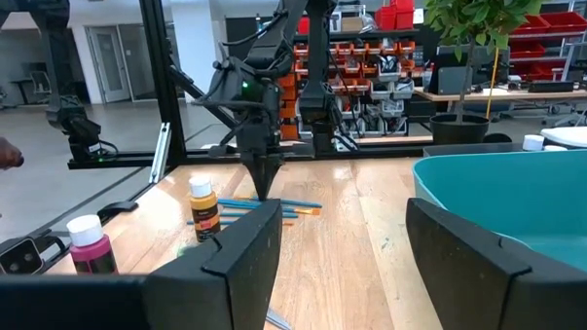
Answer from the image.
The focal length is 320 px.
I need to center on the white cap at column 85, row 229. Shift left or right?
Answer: left
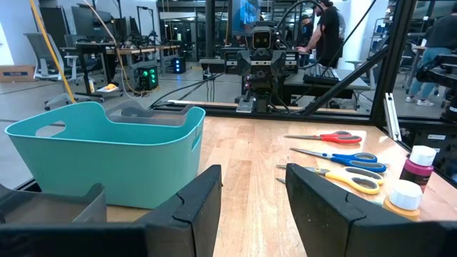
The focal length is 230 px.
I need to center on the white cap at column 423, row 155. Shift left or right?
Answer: right
